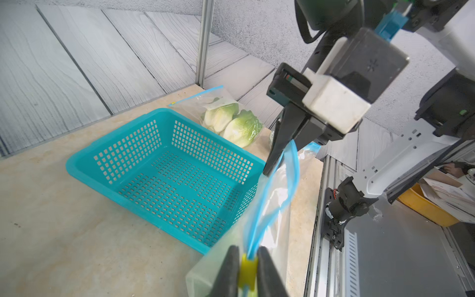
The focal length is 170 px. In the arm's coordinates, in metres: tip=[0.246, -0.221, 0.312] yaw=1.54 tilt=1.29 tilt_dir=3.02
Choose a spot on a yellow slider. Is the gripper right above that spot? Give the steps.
Yellow slider: at (247, 266)
Spot straight below the gripper: (243, 251)
Error right in the image ≈ -0.001 m
Error up in the image ≈ -0.010 m
Image right, in the arm's axes = (cos(yaw), sin(yaw)) = (cos(1.54), sin(1.54)) = (0.031, 1.000)
Image up, in the arm's axes = (-sin(yaw), cos(yaw)) = (-1.000, 0.031)
Move = error right × image right + error up × image up = -0.001 × (0.031, 1.000) + (-0.010) × (-1.000, 0.031) = (0.010, -0.001) m
Target = tip + move = (0.246, -0.221) + (0.010, -0.001) = (0.256, -0.222) m
Length of the move = √(0.010² + (-0.001)²) = 0.010 m
Lined up (within 0.02 m)? 0.010 < 0.02, so yes
